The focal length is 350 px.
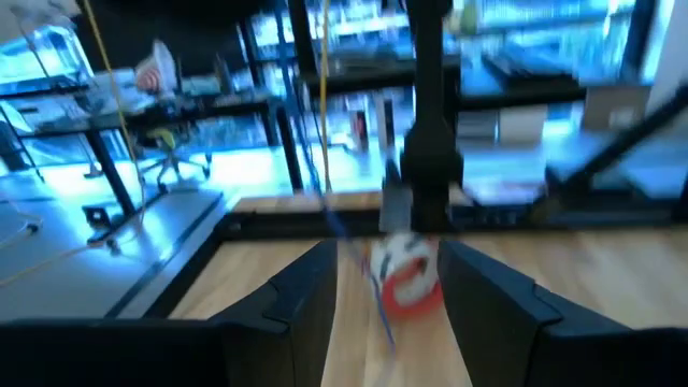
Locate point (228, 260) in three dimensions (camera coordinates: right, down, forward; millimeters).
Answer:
(-192, 103, 561)

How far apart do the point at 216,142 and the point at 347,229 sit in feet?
10.782

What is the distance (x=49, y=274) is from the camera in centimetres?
207.9

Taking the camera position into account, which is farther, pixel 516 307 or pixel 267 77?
pixel 267 77

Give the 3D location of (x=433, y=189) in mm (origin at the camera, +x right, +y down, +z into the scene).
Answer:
(131, -11, 527)

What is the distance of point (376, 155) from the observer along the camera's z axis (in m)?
3.127

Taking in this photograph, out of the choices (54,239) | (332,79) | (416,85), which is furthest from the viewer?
(54,239)

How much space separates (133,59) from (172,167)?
36.25 inches

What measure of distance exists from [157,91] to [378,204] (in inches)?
100.94

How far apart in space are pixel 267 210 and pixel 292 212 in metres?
0.060

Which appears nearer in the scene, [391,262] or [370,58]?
[391,262]

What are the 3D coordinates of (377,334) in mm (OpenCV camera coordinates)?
(35, 158, 397)

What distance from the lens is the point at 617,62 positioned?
2.755 meters

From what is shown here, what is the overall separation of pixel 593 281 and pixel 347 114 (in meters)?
3.037

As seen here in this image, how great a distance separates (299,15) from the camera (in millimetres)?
800

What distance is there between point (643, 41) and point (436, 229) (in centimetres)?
321.8

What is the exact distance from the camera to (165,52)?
2747 mm

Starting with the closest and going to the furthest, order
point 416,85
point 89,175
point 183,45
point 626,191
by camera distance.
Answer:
point 416,85
point 626,191
point 183,45
point 89,175

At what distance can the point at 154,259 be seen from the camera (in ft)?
6.921

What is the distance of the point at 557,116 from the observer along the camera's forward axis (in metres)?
2.908

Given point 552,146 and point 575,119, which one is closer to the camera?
point 552,146

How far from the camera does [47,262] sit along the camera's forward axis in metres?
2.204

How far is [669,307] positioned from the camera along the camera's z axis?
0.377m
